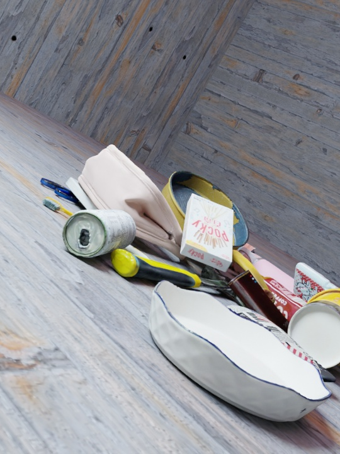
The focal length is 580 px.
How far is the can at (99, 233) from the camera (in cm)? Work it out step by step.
Edges: (62, 234), (136, 230)
Real size ≈ 9.6 cm
Apparent size = √((136 - 62)² + (234 - 230)²) = 74 px
Depth = focal length · real size / apparent size = 580 · 9.6 / 74 = 75.2 cm
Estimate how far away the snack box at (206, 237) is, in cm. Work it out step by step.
Edges: (206, 198), (206, 265)
Real size ≈ 11.5 cm
Apparent size = 265 - 198 = 67 px
Depth = focal length · real size / apparent size = 580 · 11.5 / 67 = 99.6 cm
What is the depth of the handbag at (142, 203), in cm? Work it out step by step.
Edges: (83, 166), (183, 256)
Real size ≈ 23.8 cm
Apparent size = √((183 - 83)² + (256 - 166)²) = 135 px
Depth = focal length · real size / apparent size = 580 · 23.8 / 135 = 102.3 cm
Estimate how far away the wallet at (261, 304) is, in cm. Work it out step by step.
Edges: (241, 273), (285, 331)
Real size ≈ 11.1 cm
Apparent size = √((285 - 241)² + (331 - 273)²) = 73 px
Depth = focal length · real size / apparent size = 580 · 11.1 / 73 = 88.2 cm
